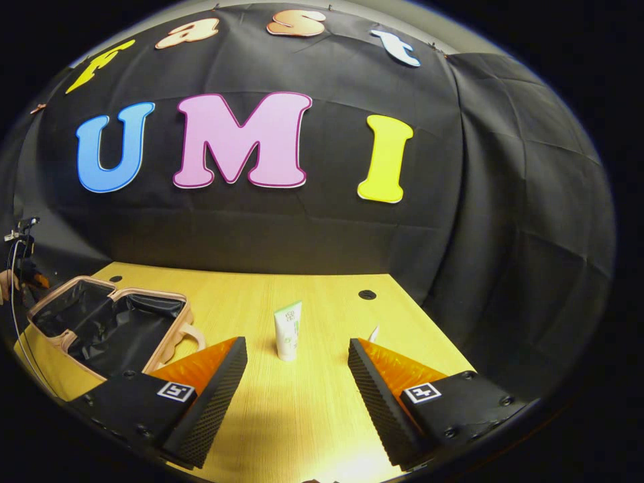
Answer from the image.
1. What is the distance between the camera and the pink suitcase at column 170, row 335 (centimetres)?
28.7cm
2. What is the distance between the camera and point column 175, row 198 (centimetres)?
48.6cm
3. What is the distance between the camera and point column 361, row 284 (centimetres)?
70.1cm
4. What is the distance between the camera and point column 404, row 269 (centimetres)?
78.9cm
